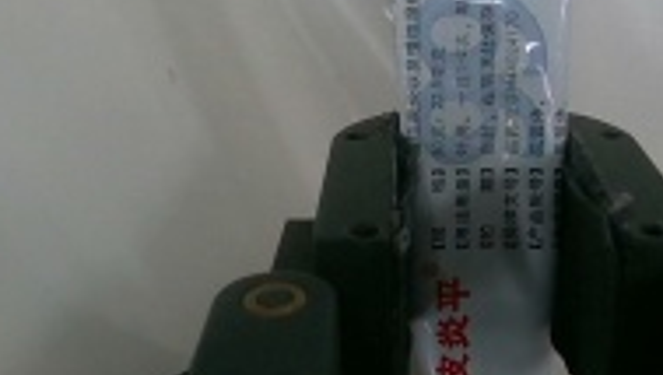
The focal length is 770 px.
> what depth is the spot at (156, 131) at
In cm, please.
Roughly 18.9 cm.
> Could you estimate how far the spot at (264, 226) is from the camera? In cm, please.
Roughly 19.1 cm.
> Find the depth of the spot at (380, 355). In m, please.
Roughly 0.080 m.
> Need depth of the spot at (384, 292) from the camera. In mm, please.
Roughly 77 mm.
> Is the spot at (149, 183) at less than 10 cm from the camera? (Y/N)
N.
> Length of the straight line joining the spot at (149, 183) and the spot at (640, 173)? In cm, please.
Roughly 13.6 cm.
